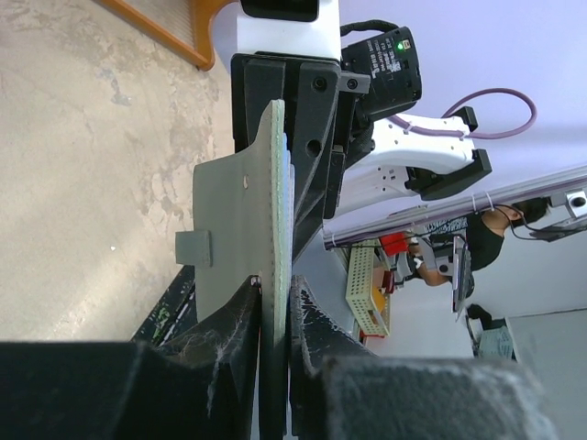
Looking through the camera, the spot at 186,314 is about 0.536 m away.
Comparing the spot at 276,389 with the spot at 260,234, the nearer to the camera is the spot at 276,389.
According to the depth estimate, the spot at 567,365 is 2.664 m from the camera.
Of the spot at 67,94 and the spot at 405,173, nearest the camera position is the spot at 67,94.
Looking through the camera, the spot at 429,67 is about 0.754 m away.
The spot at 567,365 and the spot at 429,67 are 2.949 m apart.
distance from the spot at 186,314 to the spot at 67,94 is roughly 0.339 m
